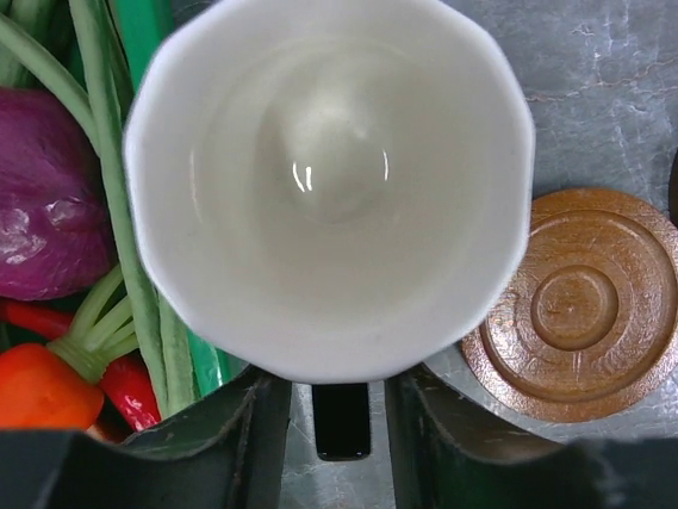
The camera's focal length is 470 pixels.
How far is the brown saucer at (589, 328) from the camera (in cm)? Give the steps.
Real size ≈ 10.9 cm
Edge pixels: (537, 417), (646, 202)
Size in pixels = √((646 − 537)² + (417 − 202)²) = 241 px
Depth = focal length × real size / size in pixels = 470 × 10.9 / 241 = 21.3 cm
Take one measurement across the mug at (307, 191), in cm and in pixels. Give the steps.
Real size ≈ 8.0 cm
Edge pixels: (130, 191), (530, 191)
Size in pixels = 530 − 130 = 400 px
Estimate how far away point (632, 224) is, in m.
0.20
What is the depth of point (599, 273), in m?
0.21
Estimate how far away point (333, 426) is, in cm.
13.6
